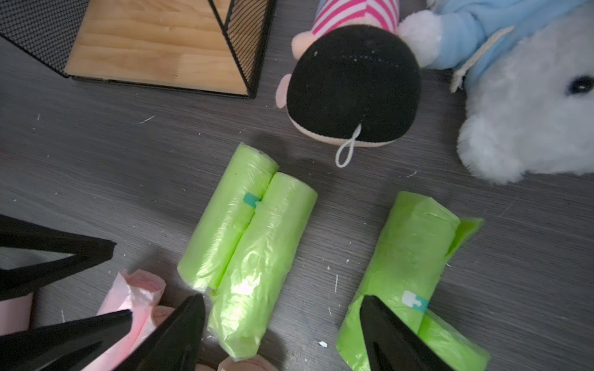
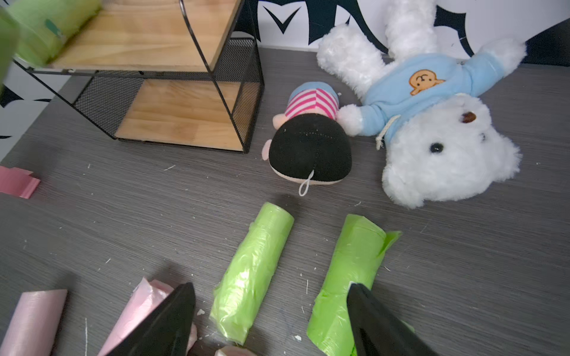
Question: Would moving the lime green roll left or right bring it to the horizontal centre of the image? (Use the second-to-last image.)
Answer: left

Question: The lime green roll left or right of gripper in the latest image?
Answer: left

